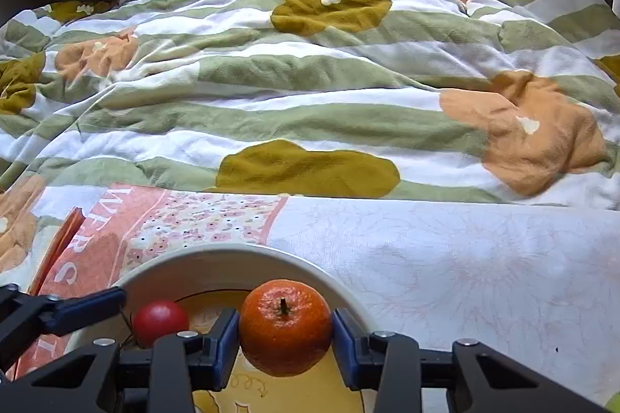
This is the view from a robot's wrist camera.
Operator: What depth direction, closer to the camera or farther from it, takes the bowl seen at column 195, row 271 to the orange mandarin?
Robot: closer
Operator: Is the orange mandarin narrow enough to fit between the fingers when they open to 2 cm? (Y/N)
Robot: N
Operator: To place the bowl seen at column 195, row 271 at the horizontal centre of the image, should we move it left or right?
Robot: right
